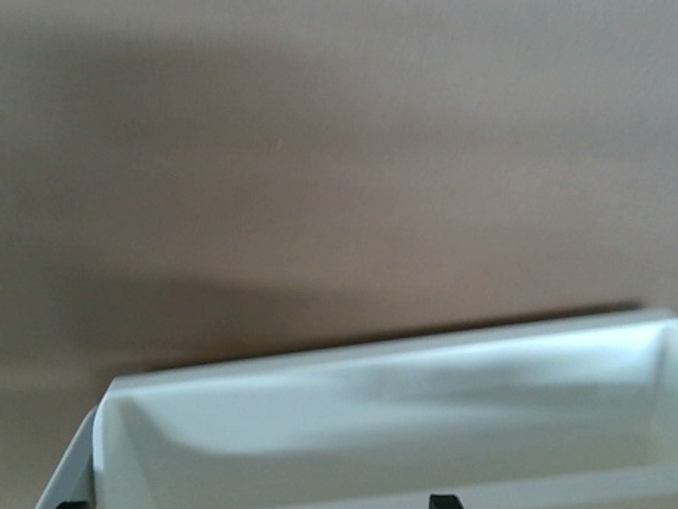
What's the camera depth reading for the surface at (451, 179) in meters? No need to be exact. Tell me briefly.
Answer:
The surface at (451, 179) sits about 0.24 m away.
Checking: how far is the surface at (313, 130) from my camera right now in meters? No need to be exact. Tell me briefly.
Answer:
Approximately 0.23 m.
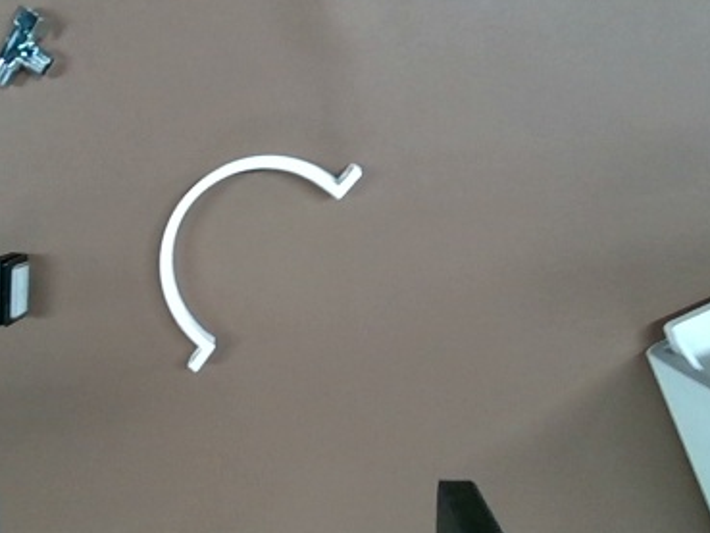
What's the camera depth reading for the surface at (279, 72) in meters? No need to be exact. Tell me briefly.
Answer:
The surface at (279, 72) sits about 0.55 m away.
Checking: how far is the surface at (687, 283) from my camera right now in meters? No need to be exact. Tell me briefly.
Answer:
Approximately 0.64 m.
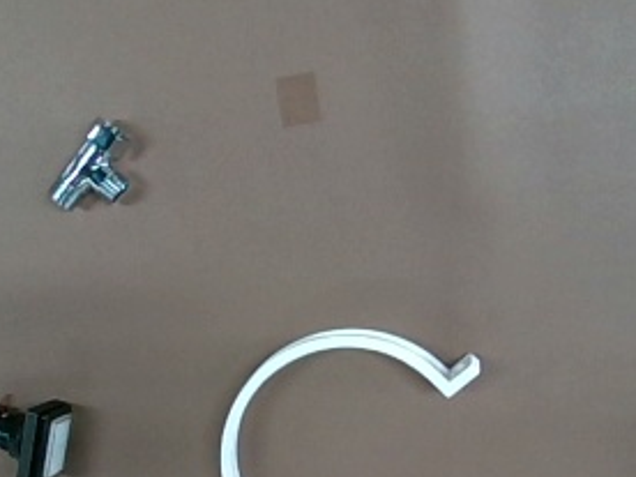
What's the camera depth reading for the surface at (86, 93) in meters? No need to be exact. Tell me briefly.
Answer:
The surface at (86, 93) sits about 0.55 m away.
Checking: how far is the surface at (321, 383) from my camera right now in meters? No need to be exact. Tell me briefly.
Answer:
Approximately 0.56 m.
